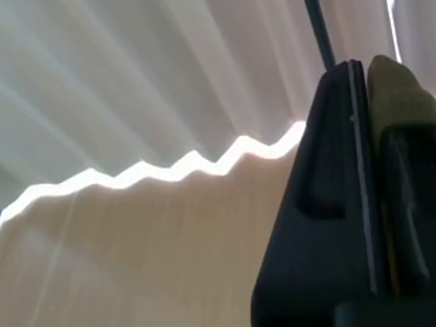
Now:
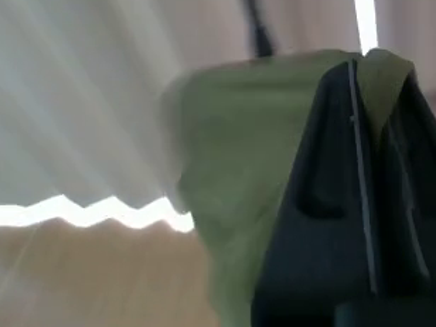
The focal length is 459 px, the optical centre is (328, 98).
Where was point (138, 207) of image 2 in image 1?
[168, 165]
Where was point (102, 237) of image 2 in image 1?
[142, 194]
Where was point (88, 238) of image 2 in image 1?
[128, 198]
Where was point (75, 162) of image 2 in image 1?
[105, 123]
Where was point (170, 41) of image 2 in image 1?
out of view
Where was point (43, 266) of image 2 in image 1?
[90, 229]
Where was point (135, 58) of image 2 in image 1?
[154, 2]
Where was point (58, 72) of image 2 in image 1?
[80, 29]
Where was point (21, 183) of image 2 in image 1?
[54, 154]
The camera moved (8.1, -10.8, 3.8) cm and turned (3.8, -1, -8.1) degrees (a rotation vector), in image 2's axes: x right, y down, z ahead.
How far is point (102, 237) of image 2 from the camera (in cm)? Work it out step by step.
In image 1: (142, 194)
Lens distortion: small
With the camera's turn undone = (142, 194) rotated by (-3.8, 1, 8.1) degrees = (135, 198)
Parallax in y = 198 − 237 = -39 px
Pixels from centre = 198 − 98 = 100 px
Depth = (focal length × move down − pixels from centre × move ahead) ÷ parallax = (459 × (-10.8) − 100 × 3.8) ÷ (-39) = (-4957.2 − 380) ÷ (-39) = -5337.2 ÷ (-39) = 136.9 cm
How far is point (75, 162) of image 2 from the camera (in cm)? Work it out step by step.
In image 1: (105, 123)
Lens distortion: small
With the camera's turn undone = (105, 123) rotated by (-3.8, 1, 8.1) degrees = (111, 122)
Parallax in y = 122 − 162 = -40 px
Pixels from centre = 122 − 98 = 24 px
Depth = (focal length × move down − pixels from centre × move ahead) ÷ parallax = (459 × (-10.8) − 24 × 3.8) ÷ (-40) = (-4957.2 − 91.2) ÷ (-40) = -5048.4 ÷ (-40) = 126.2 cm
